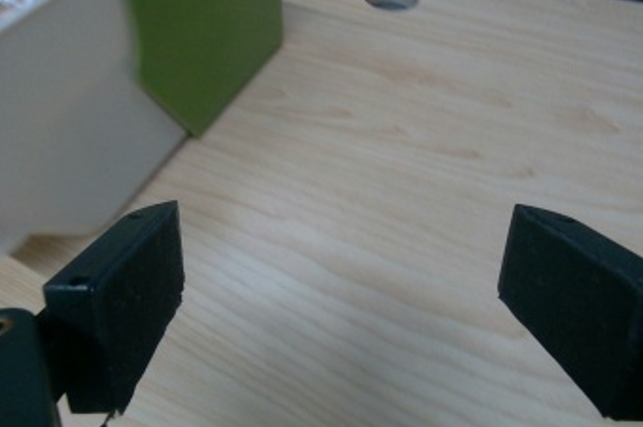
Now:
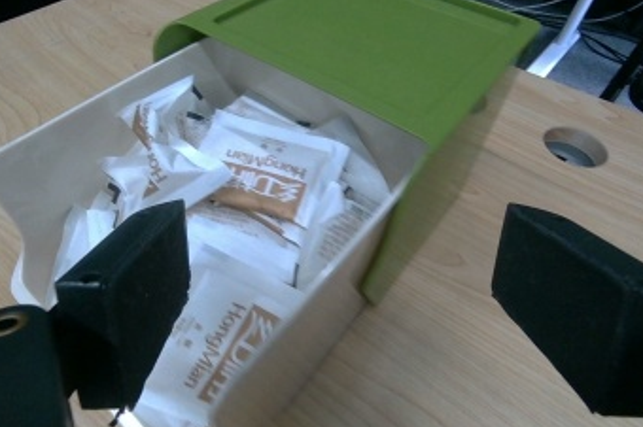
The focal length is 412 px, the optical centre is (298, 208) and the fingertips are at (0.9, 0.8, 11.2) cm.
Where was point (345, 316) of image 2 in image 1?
[160, 142]
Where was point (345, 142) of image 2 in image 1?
out of view
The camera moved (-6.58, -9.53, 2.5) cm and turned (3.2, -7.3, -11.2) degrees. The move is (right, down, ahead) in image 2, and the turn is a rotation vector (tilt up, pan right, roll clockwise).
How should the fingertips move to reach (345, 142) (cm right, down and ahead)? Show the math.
In image 1: out of view, so can't triangulate
Estimated depth: about 19.5 cm
Right of the camera = (x - centre x) * depth / focal length = (345 - 298) * 19.5 / 412 = 2.2 cm
Down from the camera = (y - centre y) * depth / focal length = (142 - 208) * 19.5 / 412 = -3.1 cm
Offset = (right, down, depth) - fingertips = (2.2, -3.1, 19.5) - (0.9, 0.8, 11.2) = (1.3, -3.9, 8.3) cm
Between the fingers? no
